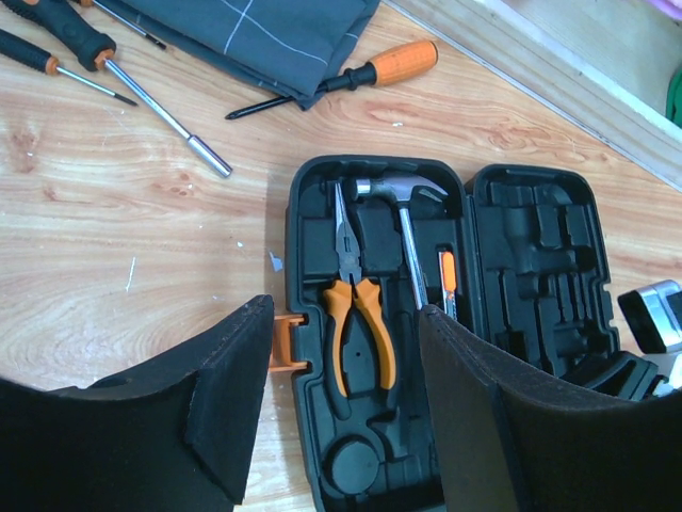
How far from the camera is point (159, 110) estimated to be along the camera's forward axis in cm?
27.1

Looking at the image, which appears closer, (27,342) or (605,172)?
(27,342)

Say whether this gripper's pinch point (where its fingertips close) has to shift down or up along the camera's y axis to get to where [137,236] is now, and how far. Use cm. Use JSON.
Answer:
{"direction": "up", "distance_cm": 3.4}

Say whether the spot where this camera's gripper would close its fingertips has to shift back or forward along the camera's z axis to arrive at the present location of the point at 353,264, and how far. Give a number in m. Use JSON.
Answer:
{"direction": "forward", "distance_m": 0.146}

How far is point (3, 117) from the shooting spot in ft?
0.804

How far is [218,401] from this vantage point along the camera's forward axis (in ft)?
0.294

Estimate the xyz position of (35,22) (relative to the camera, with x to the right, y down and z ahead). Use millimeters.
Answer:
(-188, -143, 249)

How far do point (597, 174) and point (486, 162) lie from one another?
0.153m

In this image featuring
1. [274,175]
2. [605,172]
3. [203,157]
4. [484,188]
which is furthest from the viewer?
[605,172]

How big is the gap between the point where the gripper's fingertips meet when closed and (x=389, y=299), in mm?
160

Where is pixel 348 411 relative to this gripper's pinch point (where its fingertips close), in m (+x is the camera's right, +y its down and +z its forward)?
(0.002, 0.082, 0.128)

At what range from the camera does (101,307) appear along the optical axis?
25.3 cm

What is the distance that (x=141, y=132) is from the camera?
0.274 m

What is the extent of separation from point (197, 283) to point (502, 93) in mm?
336

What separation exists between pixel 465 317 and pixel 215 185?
209mm

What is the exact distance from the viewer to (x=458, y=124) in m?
0.380

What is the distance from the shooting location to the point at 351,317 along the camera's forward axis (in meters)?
0.292

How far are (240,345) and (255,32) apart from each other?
0.843ft

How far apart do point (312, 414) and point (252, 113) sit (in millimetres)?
215

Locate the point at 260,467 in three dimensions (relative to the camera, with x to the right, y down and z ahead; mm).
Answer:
(-58, 139, 276)

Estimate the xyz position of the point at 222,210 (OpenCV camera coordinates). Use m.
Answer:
(-0.087, -0.034, 0.288)

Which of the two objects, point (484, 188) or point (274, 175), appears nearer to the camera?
point (274, 175)

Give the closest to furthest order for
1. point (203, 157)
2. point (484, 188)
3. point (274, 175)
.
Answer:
point (203, 157), point (274, 175), point (484, 188)

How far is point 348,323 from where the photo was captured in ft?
0.953

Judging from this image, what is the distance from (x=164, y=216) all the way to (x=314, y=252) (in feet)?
0.334

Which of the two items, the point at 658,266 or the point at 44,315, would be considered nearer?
the point at 44,315

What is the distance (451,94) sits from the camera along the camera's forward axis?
0.381 m
